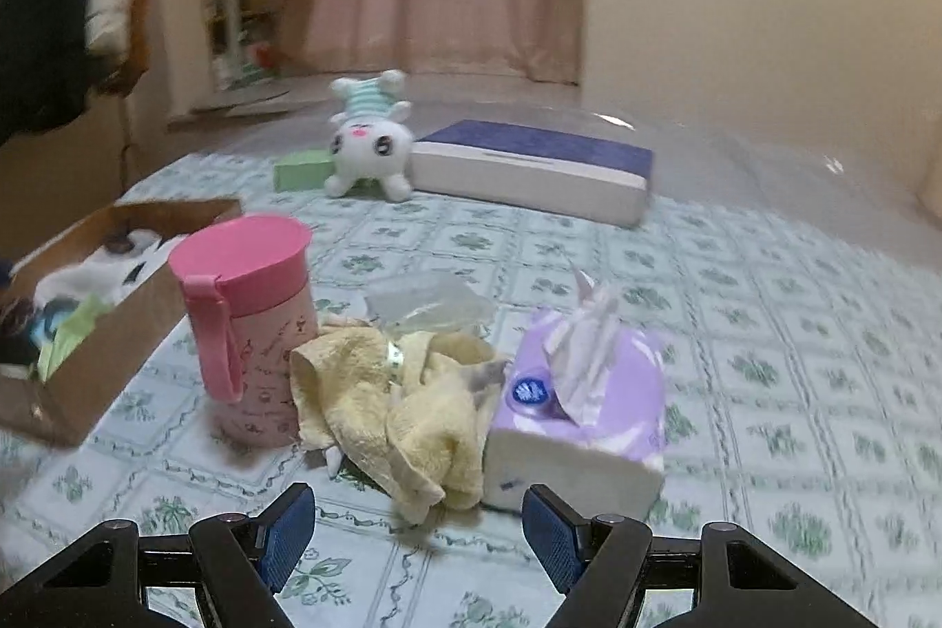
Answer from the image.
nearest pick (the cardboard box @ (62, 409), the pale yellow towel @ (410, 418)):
pale yellow towel
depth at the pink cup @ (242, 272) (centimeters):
27.0
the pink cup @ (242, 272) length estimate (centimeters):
15.6
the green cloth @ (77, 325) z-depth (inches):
15.0
